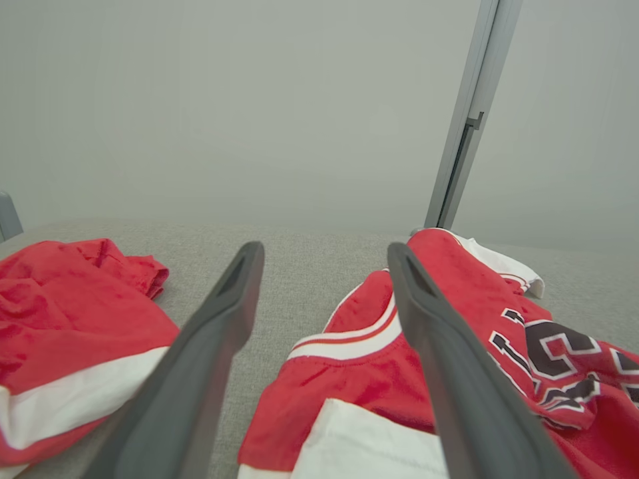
From the camera's point of view, which is nearer: the spot at (351,334) or the spot at (590,96)? Reply in plain English.
Measured from the camera, the closer of the spot at (351,334) and the spot at (590,96) is the spot at (351,334).

If I drew a straight line from the spot at (105,60) to the spot at (590,96), how long would it be? Round it. Reply in plain English.
The distance from the spot at (105,60) to the spot at (590,96) is 36 inches.

If you measured from the camera, would the spot at (105,60) or the spot at (79,412) be closer? Reply in plain English.
For the spot at (105,60) versus the spot at (79,412), closer to the camera is the spot at (79,412).

Tell me the distance between the spot at (351,334) and the spot at (79,412). Round it. Reply in plain English.
In the real scene, the spot at (351,334) and the spot at (79,412) are separated by 6 inches, point to point.

Distance of the spot at (479,134) from camera < 11 inches? True or false?
false

Between the spot at (39,309) and the spot at (528,91), which is at greater depth? Reply in plain English.
Comparing the spot at (528,91) and the spot at (39,309), the more distant object is the spot at (528,91).

